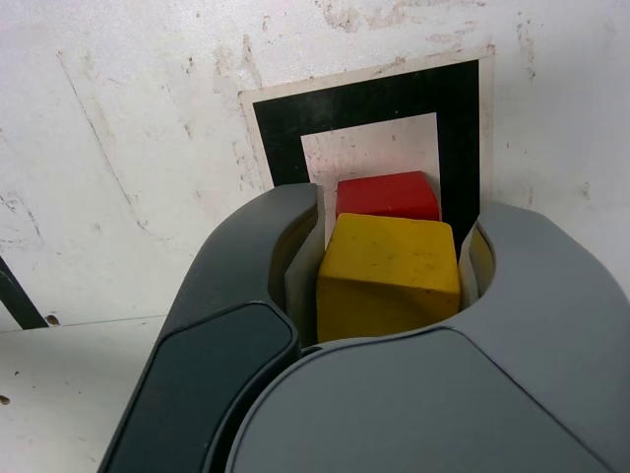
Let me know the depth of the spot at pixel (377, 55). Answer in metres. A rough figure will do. About 0.16 m.
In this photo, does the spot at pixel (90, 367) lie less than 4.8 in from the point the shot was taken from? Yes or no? No.
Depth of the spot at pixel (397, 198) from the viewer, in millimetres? About 159 mm.
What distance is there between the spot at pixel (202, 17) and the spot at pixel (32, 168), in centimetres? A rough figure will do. About 12 cm.
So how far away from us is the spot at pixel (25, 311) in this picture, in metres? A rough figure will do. About 0.25 m.
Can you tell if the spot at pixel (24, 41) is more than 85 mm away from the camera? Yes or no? Yes.
